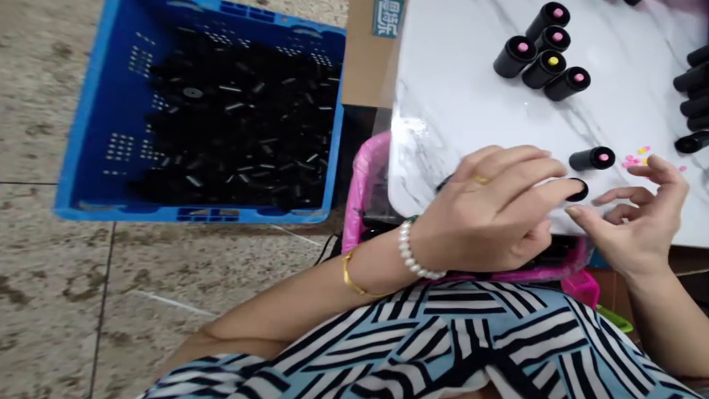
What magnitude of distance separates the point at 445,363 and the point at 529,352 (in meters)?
0.061

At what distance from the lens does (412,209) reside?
0.249 m

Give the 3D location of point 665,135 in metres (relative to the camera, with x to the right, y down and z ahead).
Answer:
(0.367, -0.108, 0.193)

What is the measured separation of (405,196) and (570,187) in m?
0.151

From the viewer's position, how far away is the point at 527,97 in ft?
0.727

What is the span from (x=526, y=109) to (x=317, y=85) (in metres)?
0.687

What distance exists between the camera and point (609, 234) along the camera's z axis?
15.6 centimetres

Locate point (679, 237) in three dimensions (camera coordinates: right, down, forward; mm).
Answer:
(413, 81, 207)

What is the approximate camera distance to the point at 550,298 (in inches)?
8.29

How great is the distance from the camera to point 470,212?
0.505 feet

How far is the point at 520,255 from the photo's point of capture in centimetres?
16.9

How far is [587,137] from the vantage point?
0.698ft

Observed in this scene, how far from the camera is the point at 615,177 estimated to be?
209 mm

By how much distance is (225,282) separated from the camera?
3.674ft

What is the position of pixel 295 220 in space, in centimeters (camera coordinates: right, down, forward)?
(-11.0, 5.7, 70.7)
